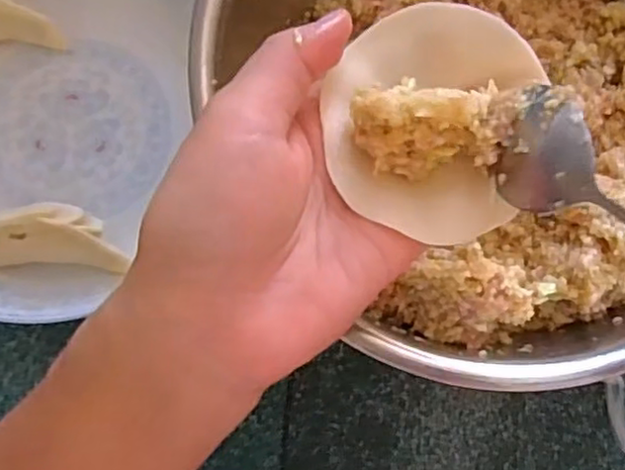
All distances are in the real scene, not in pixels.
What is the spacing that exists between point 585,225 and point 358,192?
116 mm

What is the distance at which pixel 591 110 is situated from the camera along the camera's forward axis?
0.959ft

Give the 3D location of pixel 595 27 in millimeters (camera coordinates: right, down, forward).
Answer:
(146, -107, 312)

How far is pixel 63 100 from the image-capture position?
0.39m

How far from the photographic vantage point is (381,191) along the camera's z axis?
21.7 cm

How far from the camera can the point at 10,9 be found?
372 mm

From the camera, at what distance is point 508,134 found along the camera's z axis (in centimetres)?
20.3

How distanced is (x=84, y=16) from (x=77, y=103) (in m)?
0.05

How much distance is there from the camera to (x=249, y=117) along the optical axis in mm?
191

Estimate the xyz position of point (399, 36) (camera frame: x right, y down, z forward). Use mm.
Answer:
(31, -68, 223)

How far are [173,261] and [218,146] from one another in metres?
0.03

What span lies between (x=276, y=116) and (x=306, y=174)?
0.02 meters

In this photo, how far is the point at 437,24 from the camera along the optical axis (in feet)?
0.72

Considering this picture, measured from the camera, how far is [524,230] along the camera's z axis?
28.8cm

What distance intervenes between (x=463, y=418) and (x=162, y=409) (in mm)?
197

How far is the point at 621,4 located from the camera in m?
0.30

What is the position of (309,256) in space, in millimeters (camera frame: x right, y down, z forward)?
(1, 7, 206)
